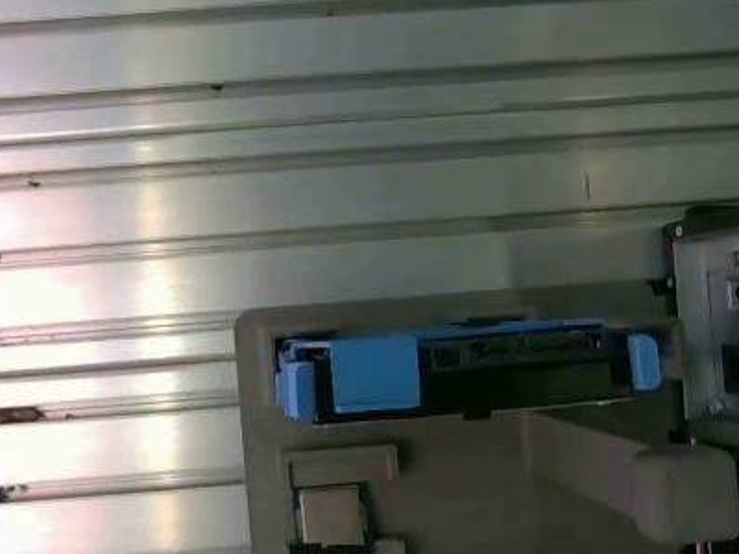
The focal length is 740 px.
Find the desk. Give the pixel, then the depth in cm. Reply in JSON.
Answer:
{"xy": [119, 122], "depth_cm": 37.2}

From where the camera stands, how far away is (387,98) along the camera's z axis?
393mm

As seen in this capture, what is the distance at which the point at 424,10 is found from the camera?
0.400 m

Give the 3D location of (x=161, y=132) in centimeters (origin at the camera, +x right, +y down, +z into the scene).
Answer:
(-10.9, -7.6, 37.7)

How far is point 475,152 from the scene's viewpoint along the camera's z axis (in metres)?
0.401

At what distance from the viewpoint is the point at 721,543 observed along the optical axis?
37.0 centimetres

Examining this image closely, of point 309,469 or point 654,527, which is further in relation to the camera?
point 309,469

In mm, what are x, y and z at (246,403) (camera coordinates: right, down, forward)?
(-62, 64, 363)

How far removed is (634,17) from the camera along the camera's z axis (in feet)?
1.362

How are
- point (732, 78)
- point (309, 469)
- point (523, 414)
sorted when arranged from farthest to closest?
point (732, 78), point (523, 414), point (309, 469)

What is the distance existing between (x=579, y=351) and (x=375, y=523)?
17.7 cm

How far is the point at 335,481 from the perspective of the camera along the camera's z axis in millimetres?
360

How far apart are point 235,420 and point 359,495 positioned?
0.073 meters

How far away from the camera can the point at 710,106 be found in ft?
1.371

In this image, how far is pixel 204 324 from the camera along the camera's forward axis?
371 mm

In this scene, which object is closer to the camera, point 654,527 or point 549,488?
point 654,527

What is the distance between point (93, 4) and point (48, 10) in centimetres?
2.3

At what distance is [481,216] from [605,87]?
0.097 m
